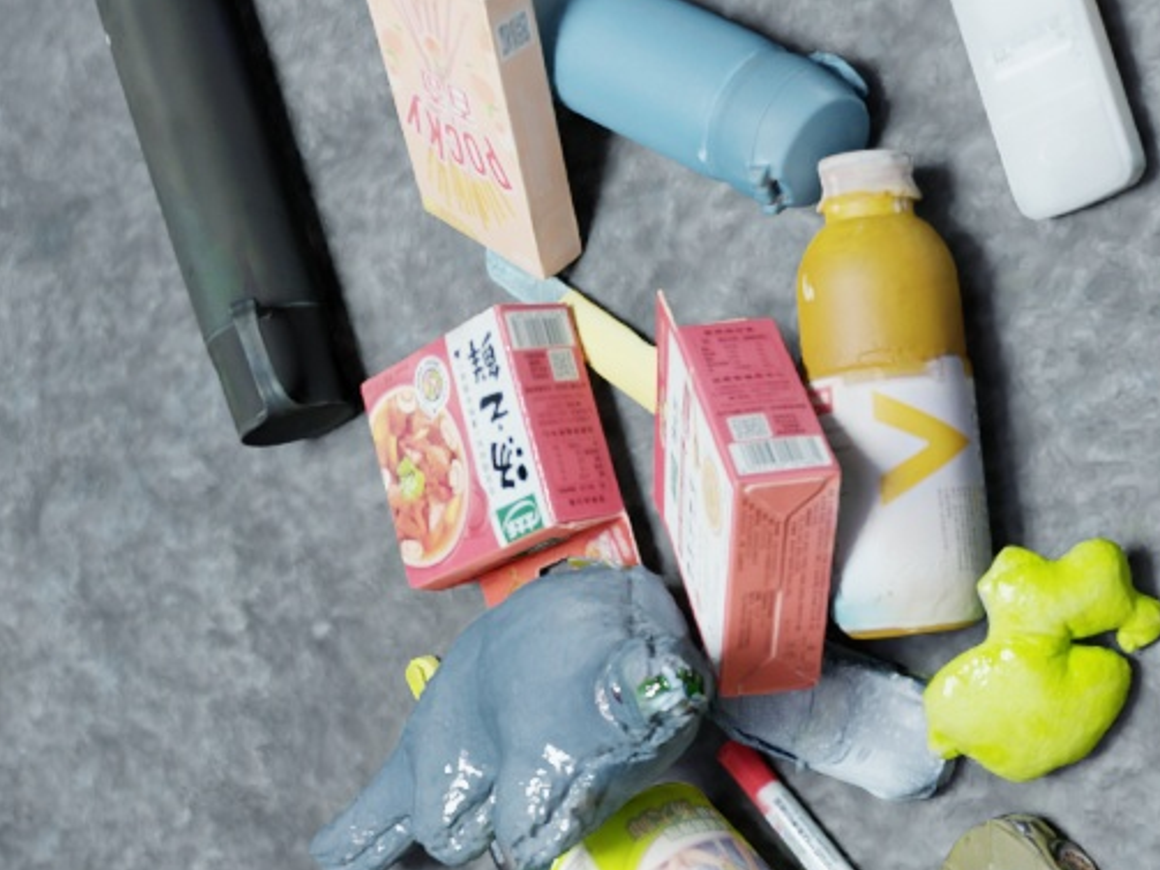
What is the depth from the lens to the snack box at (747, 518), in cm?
85.0
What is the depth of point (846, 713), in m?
0.864
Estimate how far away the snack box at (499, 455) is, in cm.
96.7
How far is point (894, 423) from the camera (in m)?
0.801
